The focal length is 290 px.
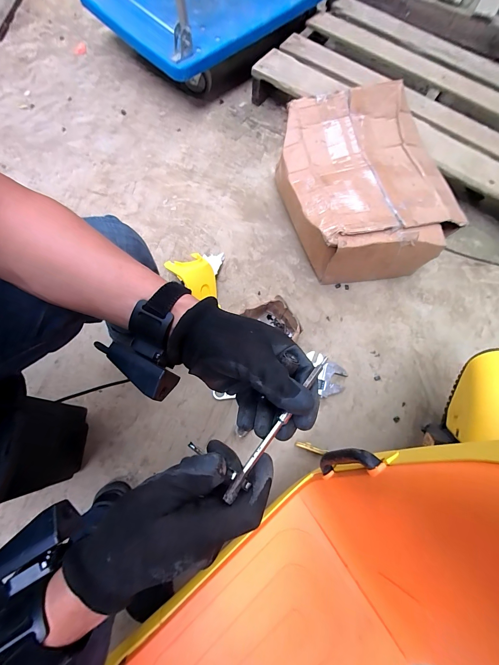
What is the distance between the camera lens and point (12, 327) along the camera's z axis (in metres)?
0.322

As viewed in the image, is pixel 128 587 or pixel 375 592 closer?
pixel 128 587

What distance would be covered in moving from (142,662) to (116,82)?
162.5 cm

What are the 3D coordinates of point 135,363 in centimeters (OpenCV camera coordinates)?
(-10.6, 2.8, 26.4)

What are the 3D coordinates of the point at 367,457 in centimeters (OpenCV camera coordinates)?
(14.5, 15.3, 35.0)

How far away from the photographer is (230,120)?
3.449 feet

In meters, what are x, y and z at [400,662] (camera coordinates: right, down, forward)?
(0.223, 0.489, 0.422)

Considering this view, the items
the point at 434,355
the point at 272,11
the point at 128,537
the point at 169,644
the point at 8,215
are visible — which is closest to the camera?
the point at 128,537

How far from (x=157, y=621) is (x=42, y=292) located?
499 mm

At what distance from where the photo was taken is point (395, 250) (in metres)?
0.705

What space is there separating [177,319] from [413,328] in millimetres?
797

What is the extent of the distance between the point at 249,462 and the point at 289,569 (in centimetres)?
37.0

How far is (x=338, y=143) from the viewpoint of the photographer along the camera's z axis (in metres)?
0.761

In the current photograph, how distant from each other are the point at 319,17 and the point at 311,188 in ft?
2.953

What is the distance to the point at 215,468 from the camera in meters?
0.207

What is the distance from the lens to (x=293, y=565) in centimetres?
45.6

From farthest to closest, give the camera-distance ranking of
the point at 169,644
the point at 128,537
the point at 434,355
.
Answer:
the point at 434,355, the point at 169,644, the point at 128,537

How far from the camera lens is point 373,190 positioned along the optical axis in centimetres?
71.4

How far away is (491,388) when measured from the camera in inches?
17.64

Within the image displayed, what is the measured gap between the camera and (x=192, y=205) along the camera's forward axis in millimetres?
932

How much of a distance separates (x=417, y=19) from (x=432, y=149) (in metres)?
0.716

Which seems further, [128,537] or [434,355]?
[434,355]

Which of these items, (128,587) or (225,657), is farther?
(225,657)
